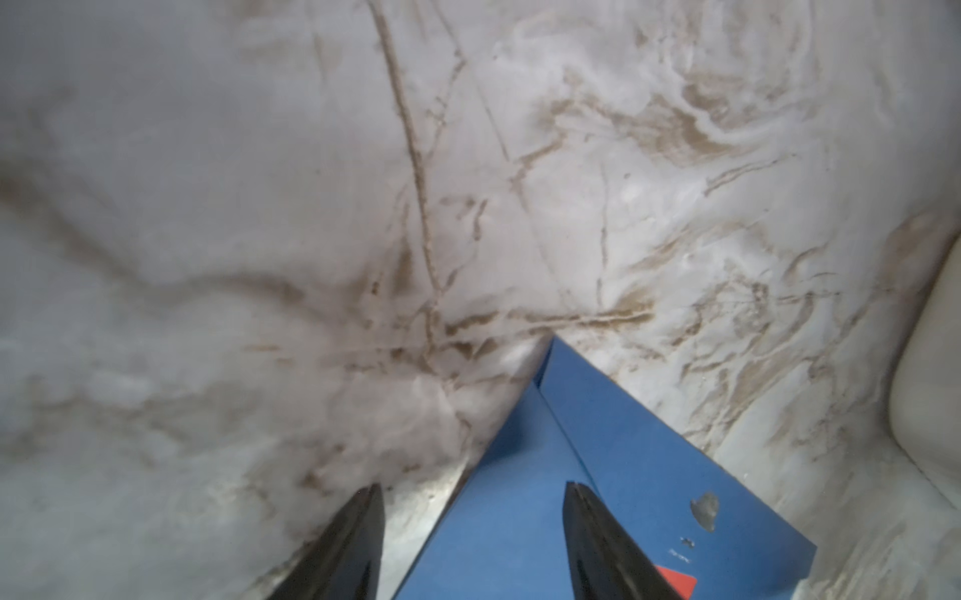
Prompt: How far in front of the end effector tip, along its axis, is the navy envelope? (in inches)
Response: 1.0 inches.

Prompt: Side of the navy envelope with respect to the end effector: left or right?
A) left
B) right
Response: B

